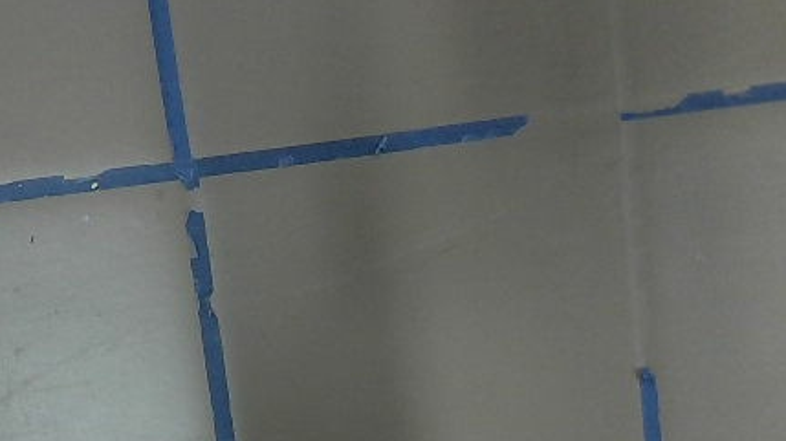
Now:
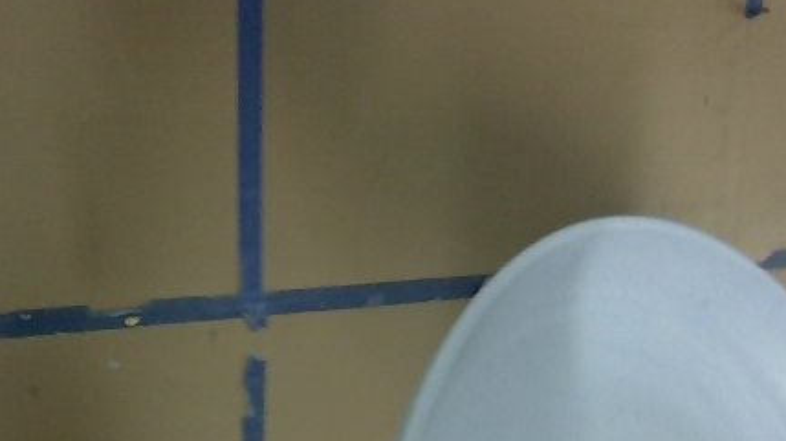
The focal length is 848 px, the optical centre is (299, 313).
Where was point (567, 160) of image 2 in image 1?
[436, 36]
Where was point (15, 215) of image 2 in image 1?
[8, 114]
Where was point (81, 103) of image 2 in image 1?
[45, 33]
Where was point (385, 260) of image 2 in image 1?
[289, 129]
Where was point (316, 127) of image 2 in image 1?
[218, 32]
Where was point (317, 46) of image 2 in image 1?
out of view
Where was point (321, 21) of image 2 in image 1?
out of view
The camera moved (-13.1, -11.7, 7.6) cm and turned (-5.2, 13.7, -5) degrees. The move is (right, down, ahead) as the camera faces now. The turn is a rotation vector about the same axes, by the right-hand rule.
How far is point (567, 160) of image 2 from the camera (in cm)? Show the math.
Same point in image 1: (436, 36)
Lens distortion: small
Without the rotation = (436, 36) rotated by (5.2, -13.7, 5) degrees = (261, -43)
Parallax in x = 261 - 567 = -306 px
Pixels from centre = 261 - 299 = -38 px
Depth = (focal length × move right - pixels from centre × move ahead) / parallax = (848 × (-13.1) - (-38) × 7.6) / (-306) = (-11108.8 - (-288.8)) / (-306) = -10820 / (-306) = 35.4 cm
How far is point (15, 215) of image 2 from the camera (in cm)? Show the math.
Same point in image 1: (8, 114)
Lens distortion: small
Without the rotation = (8, 114) rotated by (5.2, -13.7, 5) degrees = (-231, -38)
Parallax in y = -38 - 215 = -253 px
Pixels from centre = -38 - 313 = -351 px
Depth = (focal length × move down - pixels from centre × move ahead) / parallax = (848 × (-11.7) - (-351) × 7.6) / (-253) = (-9921.6 - (-2667.6)) / (-253) = -7254 / (-253) = 28.7 cm
